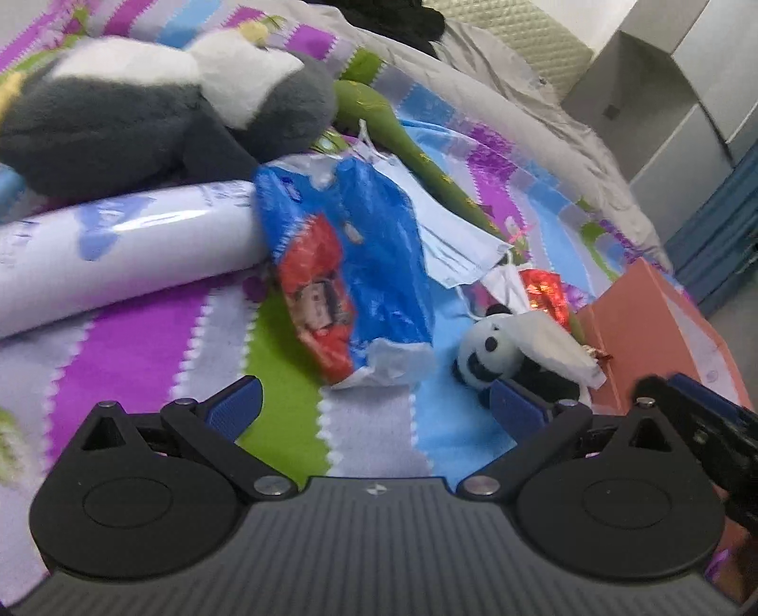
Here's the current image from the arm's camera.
In a depth map from this camera where larger values mean farther, would the red wrapper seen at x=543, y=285 have a larger value than the white tube?

Yes.

Calling sorted(objects, key=lambda o: o.y) on pixel coordinates with y pointing down, which is first, the white tube or the long green plush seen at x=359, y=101?

The long green plush.

If a flashlight at the white tube were aimed straight at the long green plush, which way across the photo would its beam point, left or right?

Right.

Is the sign of range_to(the white tube) minus range_to(the red wrapper) negative or positive?

Negative.

Suppose the image is mirrored across its horizontal midline. Is the red wrapper then right or left of centre?

Right.

Seen from the camera, does reaching the red wrapper from its left put the hand between the long green plush and the red wrapper?

Yes.

